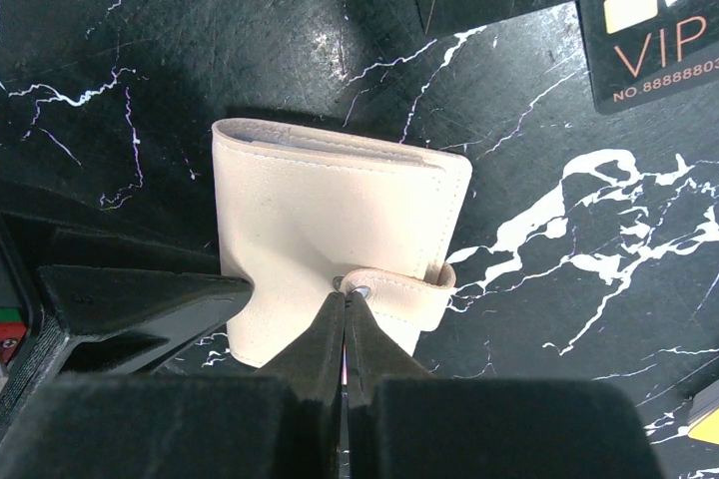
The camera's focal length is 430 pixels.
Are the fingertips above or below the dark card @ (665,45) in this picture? Below
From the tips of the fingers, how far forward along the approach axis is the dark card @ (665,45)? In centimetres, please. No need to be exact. 3 centimetres
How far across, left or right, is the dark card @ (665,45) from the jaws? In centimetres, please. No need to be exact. Right by 8 centimetres
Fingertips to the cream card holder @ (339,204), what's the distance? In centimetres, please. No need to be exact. 3 centimetres
